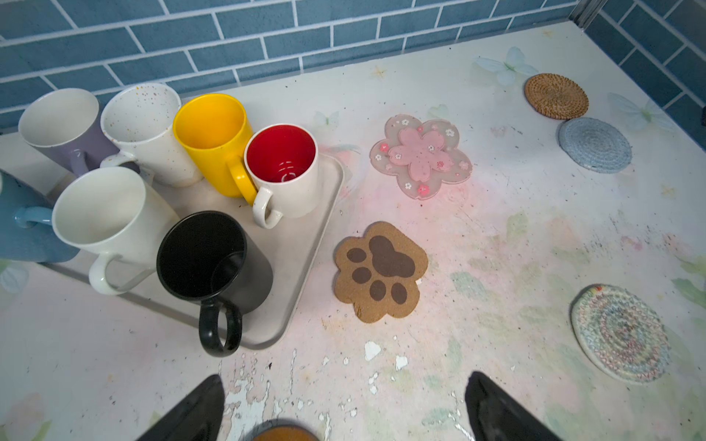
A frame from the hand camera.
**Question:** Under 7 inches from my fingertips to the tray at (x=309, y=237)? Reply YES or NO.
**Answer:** NO

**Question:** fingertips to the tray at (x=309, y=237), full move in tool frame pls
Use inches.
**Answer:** 1.9 inches to the left, 2.6 inches down, 9.3 inches forward

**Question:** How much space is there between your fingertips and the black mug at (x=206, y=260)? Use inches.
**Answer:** 10.1 inches

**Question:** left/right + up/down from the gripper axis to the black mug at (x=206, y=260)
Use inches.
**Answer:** 6.4 inches to the left, 2.7 inches down

